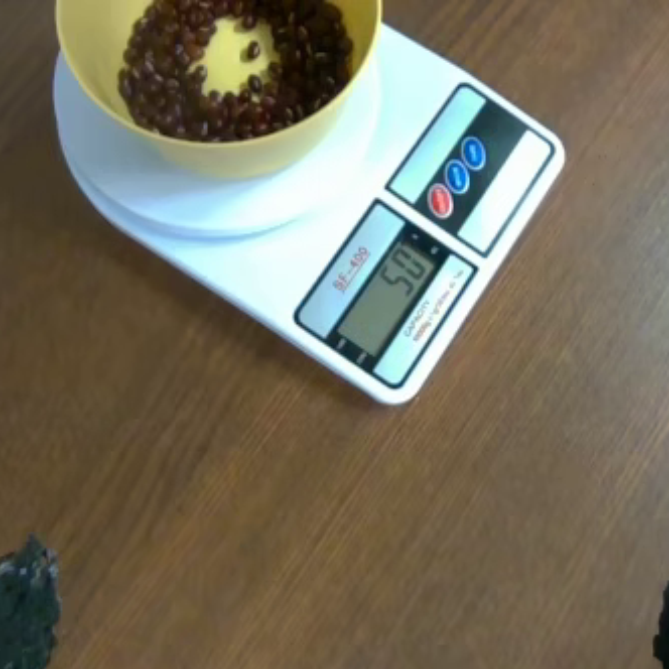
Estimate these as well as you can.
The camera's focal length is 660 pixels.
Give the along-axis distance from the fingertip plane to the white scale at [353, 244]. Report lengths in cm.

21.2 cm

Left/right offset of the white scale at [353, 244] with respect to the end effector in cm?

left: 0.7 cm

